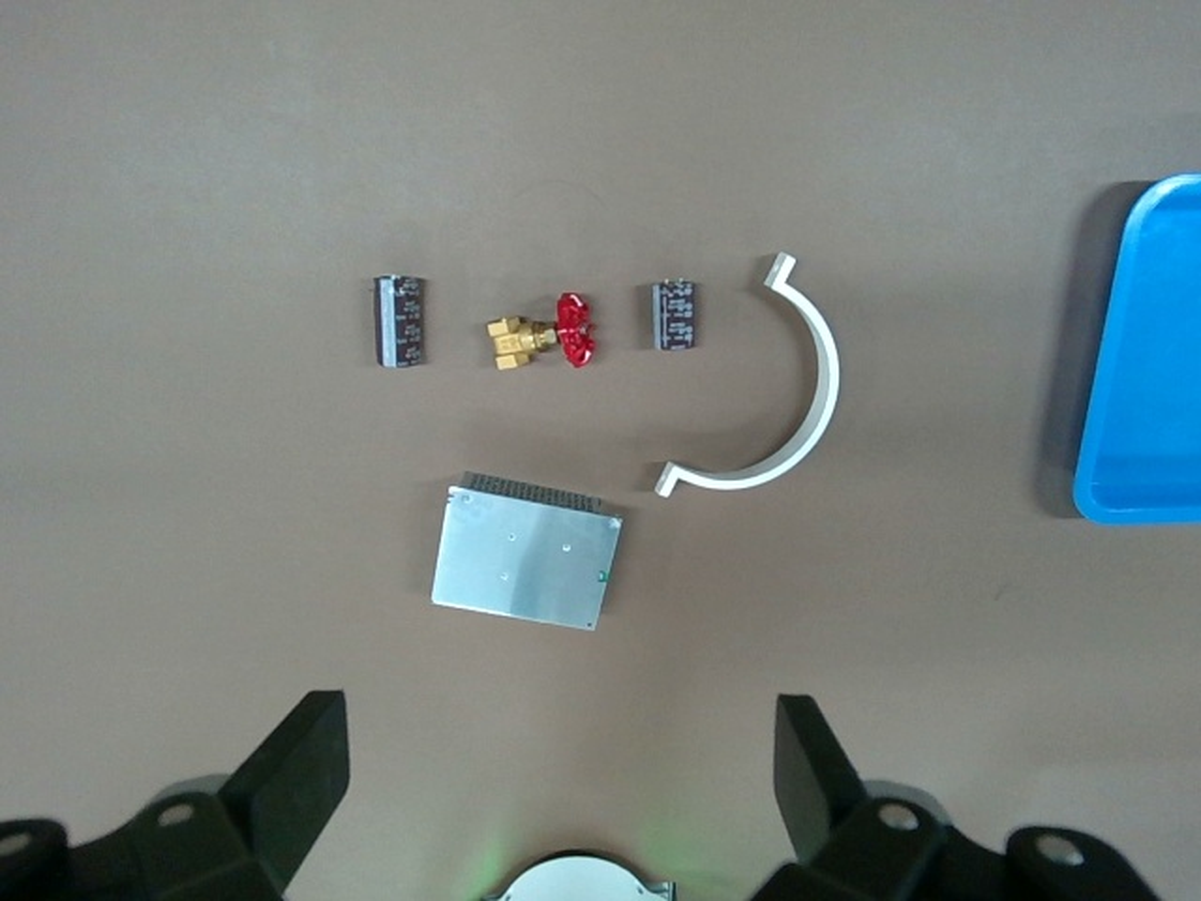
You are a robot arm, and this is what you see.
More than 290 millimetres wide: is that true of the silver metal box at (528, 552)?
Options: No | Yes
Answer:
No
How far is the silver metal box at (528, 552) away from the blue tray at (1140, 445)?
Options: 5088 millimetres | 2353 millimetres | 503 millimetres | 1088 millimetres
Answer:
503 millimetres
